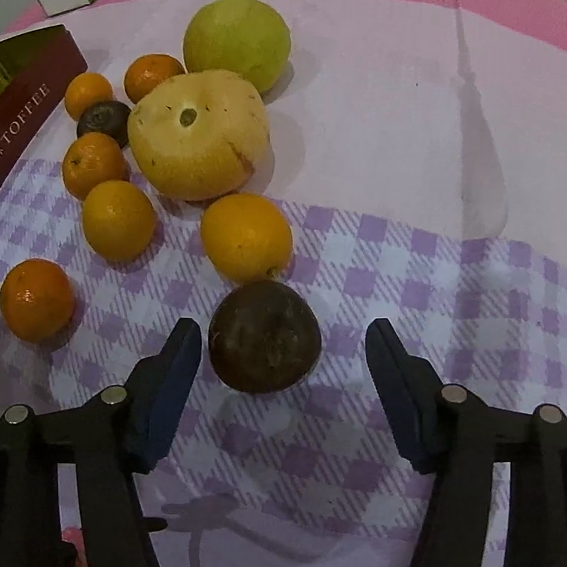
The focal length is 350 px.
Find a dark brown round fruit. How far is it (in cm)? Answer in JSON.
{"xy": [264, 331], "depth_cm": 11.7}
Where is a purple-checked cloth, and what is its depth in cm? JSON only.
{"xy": [467, 325], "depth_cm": 13.2}
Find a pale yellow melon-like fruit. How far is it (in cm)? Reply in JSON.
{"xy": [201, 130], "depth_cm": 14.3}
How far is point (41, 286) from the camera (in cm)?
13.4
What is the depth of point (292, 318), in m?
0.122
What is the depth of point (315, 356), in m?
0.124
